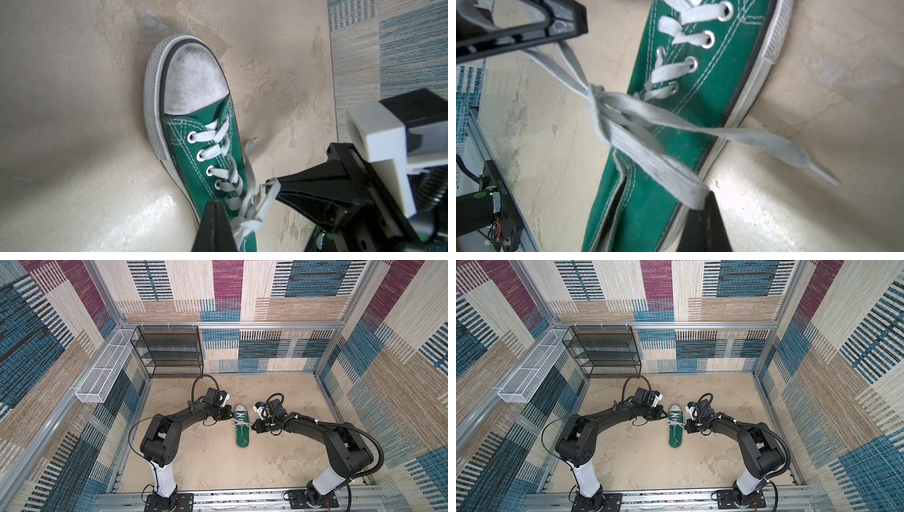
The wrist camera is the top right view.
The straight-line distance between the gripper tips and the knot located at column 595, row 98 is 0.075 m.
